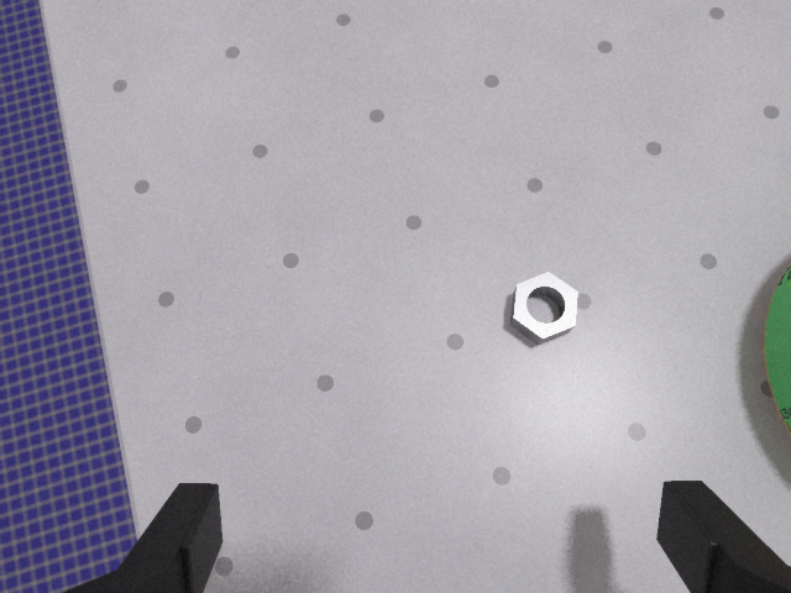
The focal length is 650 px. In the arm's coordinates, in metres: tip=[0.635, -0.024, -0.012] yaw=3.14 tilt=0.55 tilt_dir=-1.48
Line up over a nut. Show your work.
Nut: pixel (551, 292)
Spot straight below the gripper: (438, 505)
Offset right in the image ≈ 0.032 m
Offset up in the image ≈ 0.055 m
Image right, in the arm's axes = (cos(yaw), sin(yaw)) = (cos(3.14), sin(3.14)) = (-1.000, 0.002)
Image up, in the arm's axes = (-sin(yaw), cos(yaw)) = (-0.002, -1.000)
Move = offset right * image right + offset up * image up = 0.032 * (-1.000, 0.002) + 0.055 * (-0.002, -1.000) = (-0.032, -0.055) m
New position = tip + move = (0.635, -0.024) + (-0.032, -0.055) = (0.603, -0.079) m
Distance to move = sqrt((-0.032)^2 + (-0.055)^2) = 0.064 m
Lined up before the move (within 0.02 m)? 0.064 >= 0.02, so no
